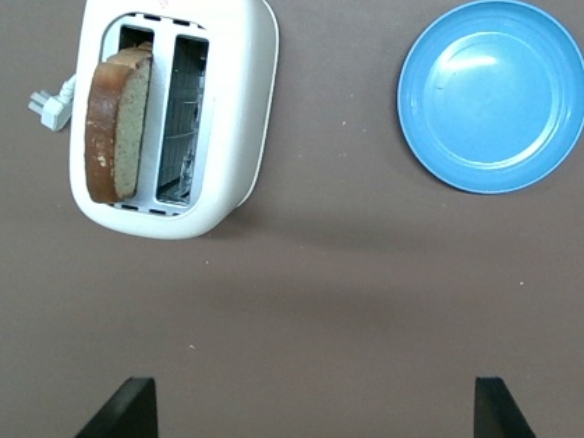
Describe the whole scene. A white two-slot toaster with a slice of bread in its left slot sits on a brown surface, with its plug lying beside it. A round blue plate is to the right of the toaster. Two dark gripper fingers show at the bottom edge of the picture.
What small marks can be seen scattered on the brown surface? Tiny white specks
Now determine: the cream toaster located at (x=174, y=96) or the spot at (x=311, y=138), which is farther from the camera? the spot at (x=311, y=138)
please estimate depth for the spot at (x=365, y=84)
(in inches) 21.9 in
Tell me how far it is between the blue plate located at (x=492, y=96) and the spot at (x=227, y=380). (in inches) 17.0 in
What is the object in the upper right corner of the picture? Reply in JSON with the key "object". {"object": "plate"}
